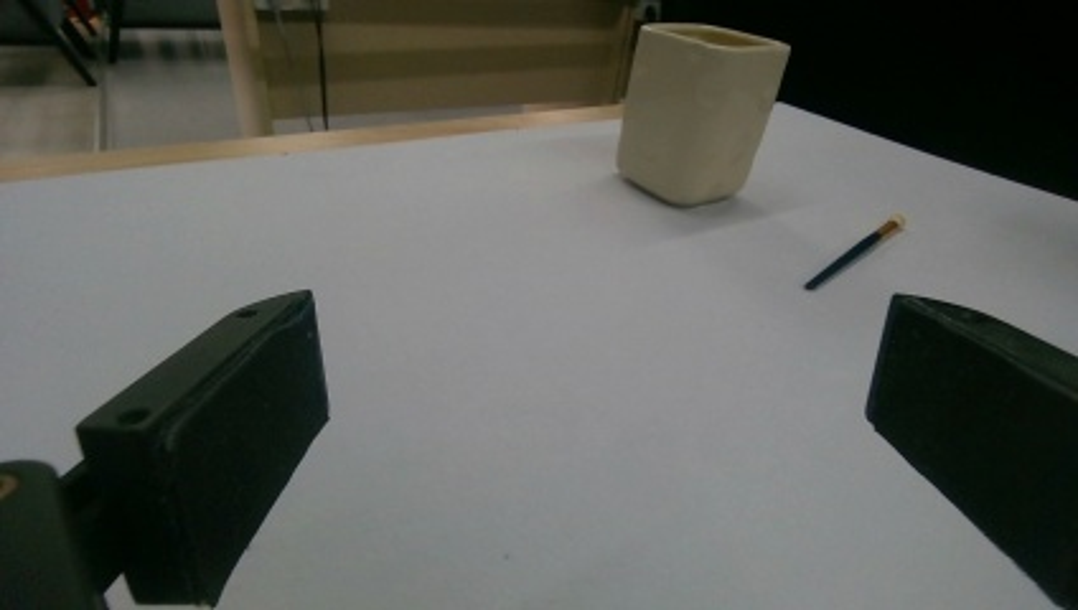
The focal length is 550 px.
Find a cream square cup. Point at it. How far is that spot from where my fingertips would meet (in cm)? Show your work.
Where the fingertips would meet: pixel (588, 314), depth: about 11.2 cm
Cream square cup: pixel (700, 113), depth: about 35.4 cm
Ahead = object depth - fingertip depth = 35.4 - 11.2 = 24.2 cm
Right of the fingertips: about 9.4 cm
Down from the fingertips: about -12.5 cm
Distance = sqrt(ahead^2 + right^2 + down^2) = sqrt(24.2^2 + 9.4^2 + (-12.5)^2) = 28.8 cm
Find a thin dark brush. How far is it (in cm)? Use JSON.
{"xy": [855, 252], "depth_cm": 35.9}
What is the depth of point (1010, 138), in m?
0.780
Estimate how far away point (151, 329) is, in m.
0.236
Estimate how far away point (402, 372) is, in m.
0.234
